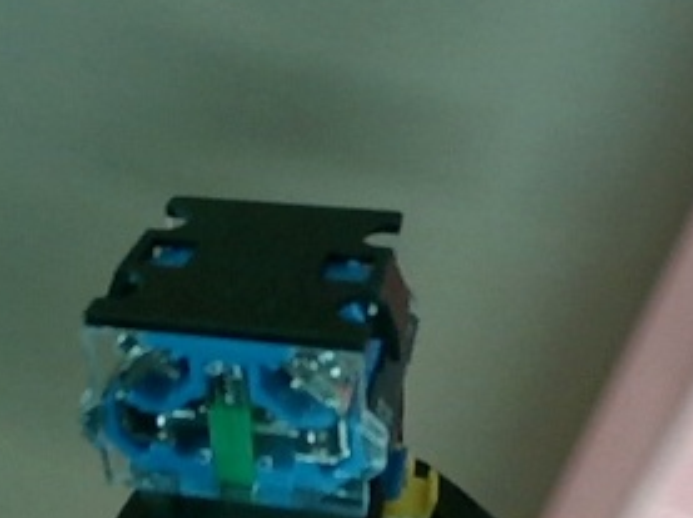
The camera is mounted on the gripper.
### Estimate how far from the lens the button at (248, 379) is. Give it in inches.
~4.1 in

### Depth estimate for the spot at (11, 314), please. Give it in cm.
~40.2 cm

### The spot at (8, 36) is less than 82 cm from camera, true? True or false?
true

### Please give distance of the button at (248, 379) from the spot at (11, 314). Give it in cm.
~32.3 cm

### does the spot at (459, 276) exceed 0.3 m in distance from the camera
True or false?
true

